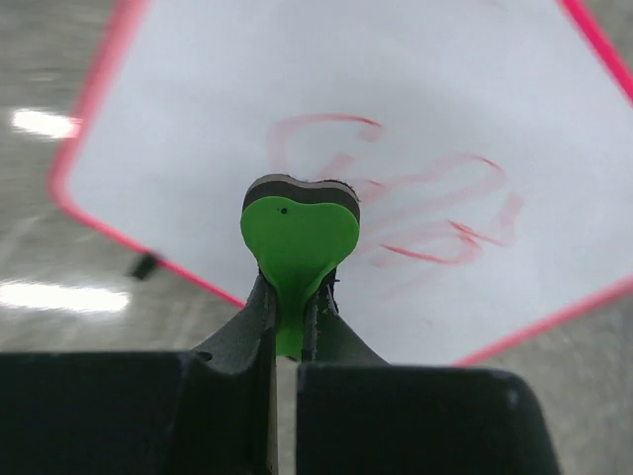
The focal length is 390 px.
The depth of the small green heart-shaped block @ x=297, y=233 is 11.8 centimeters.
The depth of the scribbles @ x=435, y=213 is 24.2 centimeters.
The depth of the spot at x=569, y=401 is 51.1 centimeters.
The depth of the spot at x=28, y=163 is 27.2 centimeters.
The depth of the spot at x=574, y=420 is 52.0 centimeters.
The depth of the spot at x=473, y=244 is 25.6 centimeters.
